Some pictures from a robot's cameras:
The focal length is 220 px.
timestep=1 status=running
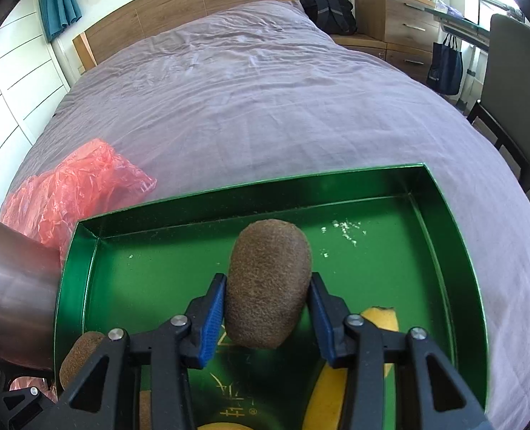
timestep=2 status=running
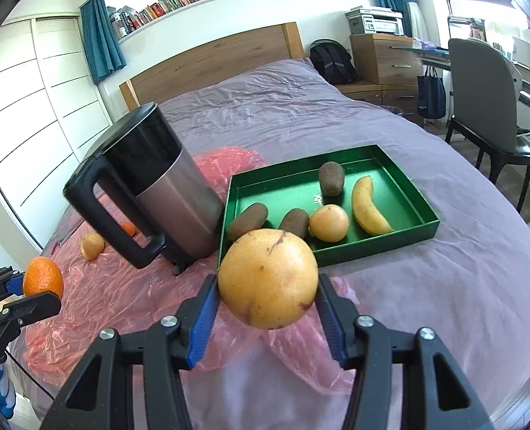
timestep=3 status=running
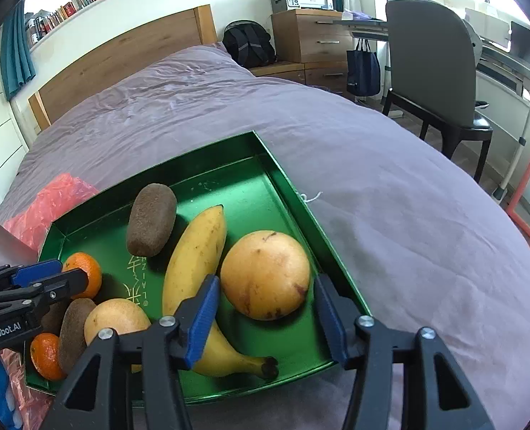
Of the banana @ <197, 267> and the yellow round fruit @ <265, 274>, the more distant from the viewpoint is the banana.
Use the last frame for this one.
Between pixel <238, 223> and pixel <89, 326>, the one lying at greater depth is pixel <238, 223>.
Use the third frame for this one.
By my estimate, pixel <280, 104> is 360 mm from the camera.
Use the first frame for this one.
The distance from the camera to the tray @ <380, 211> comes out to 145 mm.
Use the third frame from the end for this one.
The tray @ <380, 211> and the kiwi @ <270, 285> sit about 101 mm from each other.
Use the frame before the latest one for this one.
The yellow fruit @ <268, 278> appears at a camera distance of 94 mm.
